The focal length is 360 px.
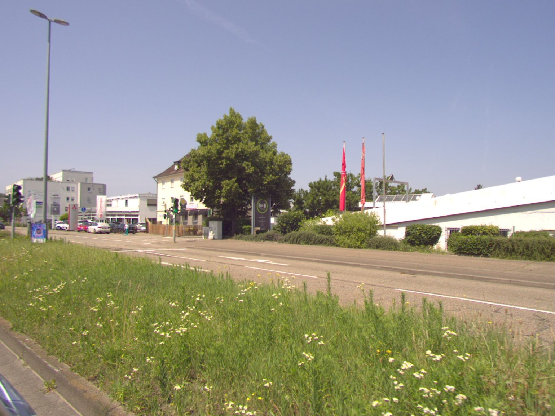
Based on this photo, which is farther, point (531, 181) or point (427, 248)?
point (531, 181)

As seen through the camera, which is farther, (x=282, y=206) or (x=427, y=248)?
(x=282, y=206)

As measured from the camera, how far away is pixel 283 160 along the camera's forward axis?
2751 cm

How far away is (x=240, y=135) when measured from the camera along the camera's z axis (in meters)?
28.6

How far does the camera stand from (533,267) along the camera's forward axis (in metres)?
12.1

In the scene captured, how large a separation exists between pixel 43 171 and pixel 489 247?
19625mm

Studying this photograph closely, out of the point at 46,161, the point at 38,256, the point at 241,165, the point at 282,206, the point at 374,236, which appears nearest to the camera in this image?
the point at 38,256

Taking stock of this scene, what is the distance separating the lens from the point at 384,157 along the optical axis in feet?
67.2

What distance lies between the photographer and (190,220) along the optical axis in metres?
55.7

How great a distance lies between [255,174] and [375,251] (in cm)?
1556

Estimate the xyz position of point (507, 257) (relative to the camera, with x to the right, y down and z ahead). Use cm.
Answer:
(949, 200, 1461)

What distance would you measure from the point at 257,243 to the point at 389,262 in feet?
39.5

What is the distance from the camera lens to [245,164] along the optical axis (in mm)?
27427

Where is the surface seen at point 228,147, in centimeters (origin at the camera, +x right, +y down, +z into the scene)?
(-391, -476, 2899)

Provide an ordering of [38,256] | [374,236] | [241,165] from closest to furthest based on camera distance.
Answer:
[38,256], [374,236], [241,165]

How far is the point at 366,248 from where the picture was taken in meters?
19.4

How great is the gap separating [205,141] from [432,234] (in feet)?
64.5

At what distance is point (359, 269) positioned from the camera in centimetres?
1289

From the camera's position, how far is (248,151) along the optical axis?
26995 millimetres

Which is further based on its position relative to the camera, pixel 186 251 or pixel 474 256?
pixel 186 251

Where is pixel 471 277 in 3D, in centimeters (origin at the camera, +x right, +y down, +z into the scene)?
(582, 203, 1064)

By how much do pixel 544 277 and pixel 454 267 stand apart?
2604 mm

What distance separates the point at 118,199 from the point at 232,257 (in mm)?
70408
